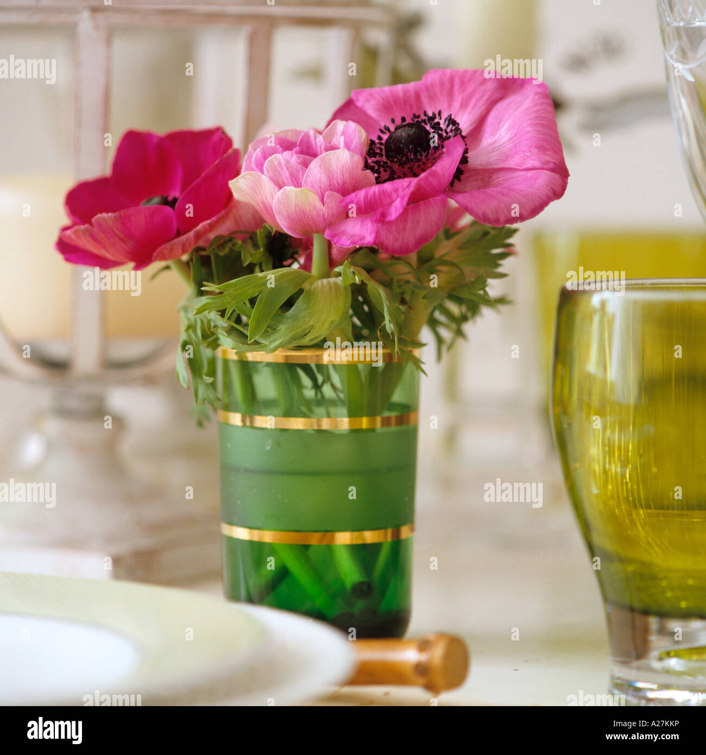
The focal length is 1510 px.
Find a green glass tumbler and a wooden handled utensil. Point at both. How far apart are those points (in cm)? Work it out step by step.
Green glass tumbler: pixel (319, 485), depth ≈ 50.7 cm
Wooden handled utensil: pixel (413, 662), depth ≈ 42.6 cm
Difference across the image ≈ 5.3 cm
Depth difference = 50.7 - 42.6 = 8.1 cm
Total distance = √(difference across the image² + depth difference²) = √(5.3² + 8.1²) = 9.7 cm
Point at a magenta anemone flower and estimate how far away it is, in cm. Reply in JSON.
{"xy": [450, 156], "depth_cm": 46.0}
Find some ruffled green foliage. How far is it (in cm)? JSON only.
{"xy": [336, 301], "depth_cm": 47.3}
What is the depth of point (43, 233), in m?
0.672
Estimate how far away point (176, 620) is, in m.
0.419
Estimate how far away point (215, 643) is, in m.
0.397
